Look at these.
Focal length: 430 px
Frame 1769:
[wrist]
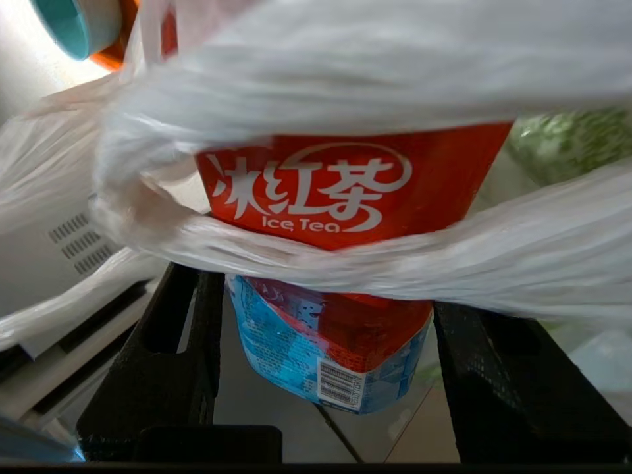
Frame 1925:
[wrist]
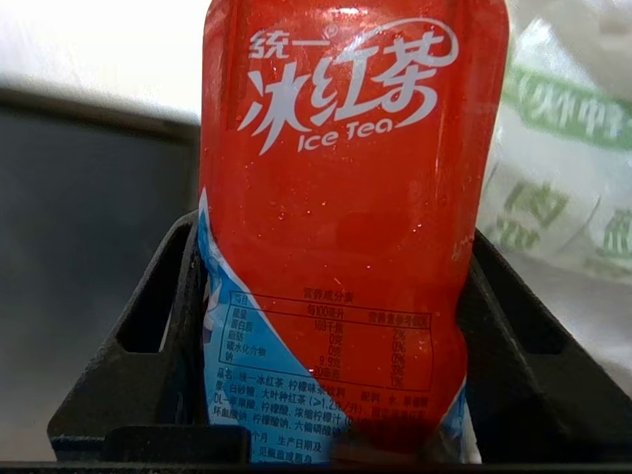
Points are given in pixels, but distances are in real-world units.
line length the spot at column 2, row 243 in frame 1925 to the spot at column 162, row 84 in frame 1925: 54.2 cm
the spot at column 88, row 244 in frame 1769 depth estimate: 88.2 cm
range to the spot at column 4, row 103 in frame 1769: 93.7 cm
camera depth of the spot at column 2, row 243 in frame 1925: 71.5 cm
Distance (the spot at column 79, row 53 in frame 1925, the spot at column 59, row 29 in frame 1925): 3.6 cm
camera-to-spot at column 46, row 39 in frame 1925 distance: 41.9 cm
